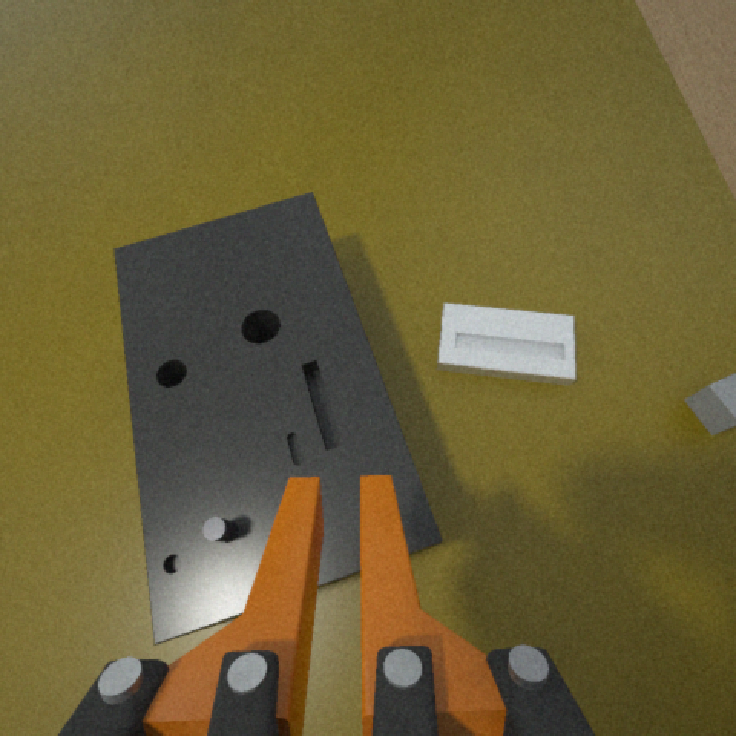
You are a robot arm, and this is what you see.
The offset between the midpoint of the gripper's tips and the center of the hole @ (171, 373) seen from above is 4.1 inches.
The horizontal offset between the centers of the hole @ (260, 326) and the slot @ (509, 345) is 4.8 inches.
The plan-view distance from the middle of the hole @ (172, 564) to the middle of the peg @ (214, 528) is 0.9 inches.
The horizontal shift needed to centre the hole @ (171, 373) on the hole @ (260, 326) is 1.7 inches.
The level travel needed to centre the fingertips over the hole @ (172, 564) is 2.7 inches.
